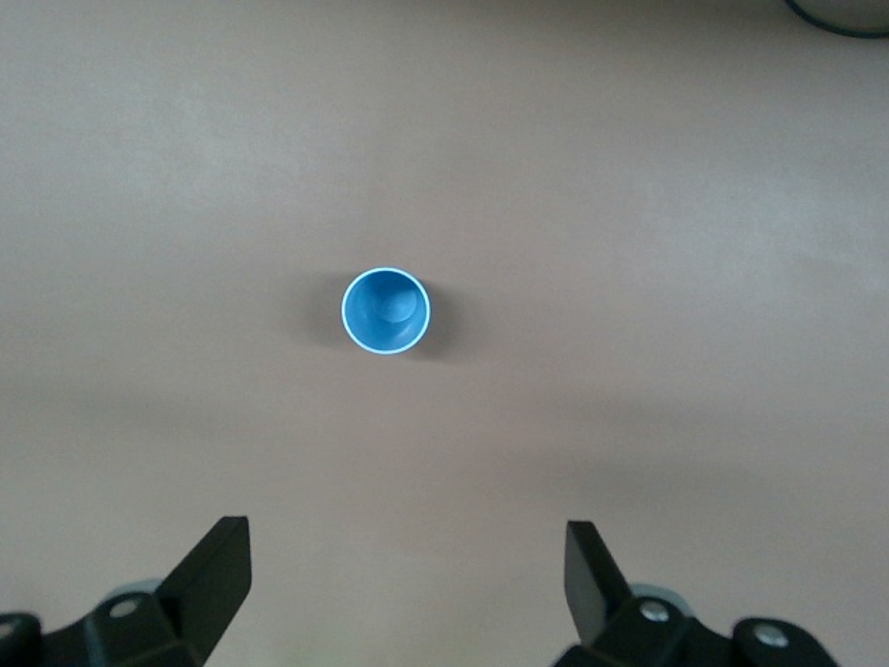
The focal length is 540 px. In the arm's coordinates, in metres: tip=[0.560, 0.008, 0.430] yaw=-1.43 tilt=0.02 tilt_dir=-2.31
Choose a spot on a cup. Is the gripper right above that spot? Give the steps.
Cup: at (385, 310)
Spot straight below the gripper: (429, 338)
Offset right in the image ≈ -0.047 m
Offset up in the image ≈ 0.032 m
Image right, in the arm's axes = (cos(yaw), sin(yaw)) = (cos(-1.43), sin(-1.43)) = (0.140, -0.990)
Image up, in the arm's axes = (-sin(yaw), cos(yaw)) = (0.990, 0.140)
Move = offset right · image right + offset up · image up = -0.047 · (0.140, -0.990) + 0.032 · (0.990, 0.140) = (0.025, 0.051) m
New position = tip + move = (0.560, 0.008) + (0.025, 0.051) = (0.585, 0.059) m
Length of the move = √(0.025² + 0.051²) = 0.057 m
Lined up (within 0.02 m)? 0.057 ≥ 0.02, so no
